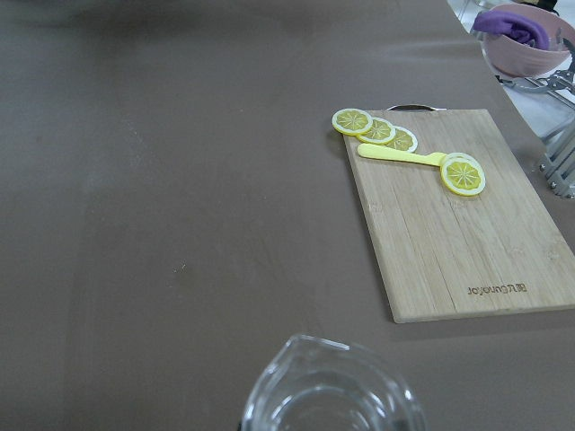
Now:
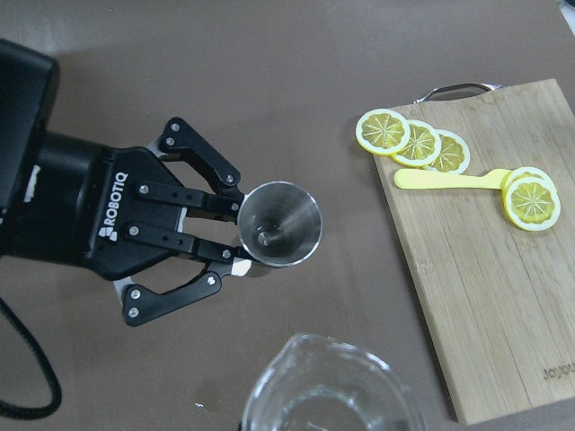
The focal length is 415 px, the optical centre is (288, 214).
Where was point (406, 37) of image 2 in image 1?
[377, 77]
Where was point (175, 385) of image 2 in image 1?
[159, 264]
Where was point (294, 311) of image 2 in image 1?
[266, 228]
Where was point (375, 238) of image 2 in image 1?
[338, 190]
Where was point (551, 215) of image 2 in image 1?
[478, 186]
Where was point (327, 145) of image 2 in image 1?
[309, 129]
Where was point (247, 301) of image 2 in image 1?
[230, 216]
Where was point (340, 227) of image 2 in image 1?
[311, 180]
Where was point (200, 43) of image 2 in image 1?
[224, 61]
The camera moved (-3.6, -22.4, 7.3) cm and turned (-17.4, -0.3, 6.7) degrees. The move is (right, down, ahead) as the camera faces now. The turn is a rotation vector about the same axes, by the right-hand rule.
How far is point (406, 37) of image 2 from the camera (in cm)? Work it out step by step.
Same point in image 1: (377, 77)
Lens distortion: small
With the camera's turn undone = (377, 77) rotated by (17.4, 0.3, -6.7) degrees = (367, -96)
Disparity in y = -96 − 37 = -133 px
Pixels from centre = -96 − 214 = -310 px
Depth = (focal length × move down − pixels from centre × move ahead) / disparity = (415 × (-22.4) − (-310) × 7.3) / (-133) = (-9296 − (-2263)) / (-133) = -7033 / (-133) = 52.9 cm
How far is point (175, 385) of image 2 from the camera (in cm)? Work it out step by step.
Same point in image 1: (159, 264)
Lens distortion: small
With the camera's turn undone = (159, 264) rotated by (17.4, 0.3, -6.7) degrees = (160, 152)
Disparity in y = 152 − 385 = -233 px
Pixels from centre = 152 − 214 = -62 px
Depth = (focal length × move down − pixels from centre × move ahead) / disparity = (415 × (-22.4) − (-62) × 7.3) / (-233) = (-9296 − (-452.6)) / (-233) = -8843.4 / (-233) = 38.0 cm
